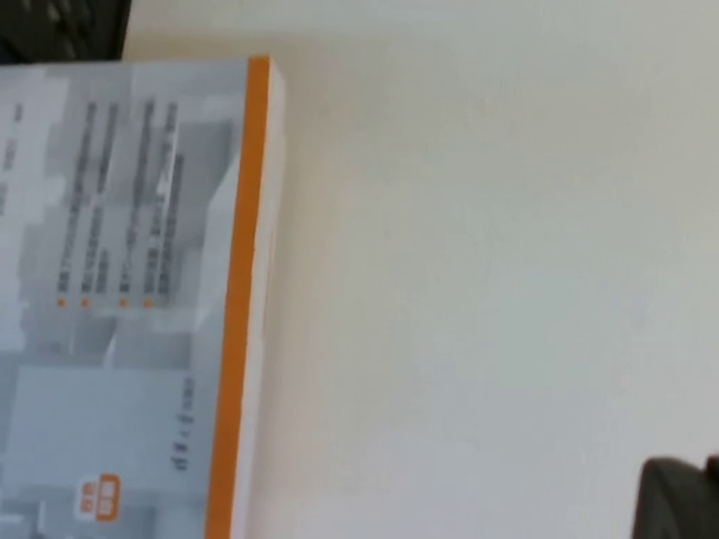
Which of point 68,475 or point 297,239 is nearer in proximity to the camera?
point 68,475

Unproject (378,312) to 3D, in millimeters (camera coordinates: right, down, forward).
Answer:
(8, 17, 339)

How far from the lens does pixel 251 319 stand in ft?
0.963

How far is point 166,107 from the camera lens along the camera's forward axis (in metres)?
0.310

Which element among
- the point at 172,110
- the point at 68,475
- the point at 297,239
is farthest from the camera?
the point at 297,239

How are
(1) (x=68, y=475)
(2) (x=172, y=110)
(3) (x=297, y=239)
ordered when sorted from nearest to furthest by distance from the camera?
(1) (x=68, y=475)
(2) (x=172, y=110)
(3) (x=297, y=239)

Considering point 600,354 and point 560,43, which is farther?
point 560,43

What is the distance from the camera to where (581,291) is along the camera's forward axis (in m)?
0.329

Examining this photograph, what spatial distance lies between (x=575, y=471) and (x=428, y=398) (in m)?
0.060

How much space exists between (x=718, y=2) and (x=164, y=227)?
0.254 m

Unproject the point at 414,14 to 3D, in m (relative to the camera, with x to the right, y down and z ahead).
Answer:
(0.025, -0.116, 0.389)

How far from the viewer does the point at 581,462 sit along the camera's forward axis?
30.7cm

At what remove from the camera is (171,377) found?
27.9cm

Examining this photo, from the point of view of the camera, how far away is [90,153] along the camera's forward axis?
1.005 feet

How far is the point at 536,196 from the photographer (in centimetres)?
34.7

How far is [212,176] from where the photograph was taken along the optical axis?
301 mm

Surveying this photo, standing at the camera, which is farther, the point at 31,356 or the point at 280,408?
the point at 280,408

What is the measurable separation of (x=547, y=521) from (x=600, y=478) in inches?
0.97

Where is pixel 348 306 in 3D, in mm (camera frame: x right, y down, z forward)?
(-5, 15, 342)

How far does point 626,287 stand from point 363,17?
17.3cm

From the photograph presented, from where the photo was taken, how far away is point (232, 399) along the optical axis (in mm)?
280

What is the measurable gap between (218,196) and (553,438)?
152 millimetres

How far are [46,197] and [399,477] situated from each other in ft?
0.539
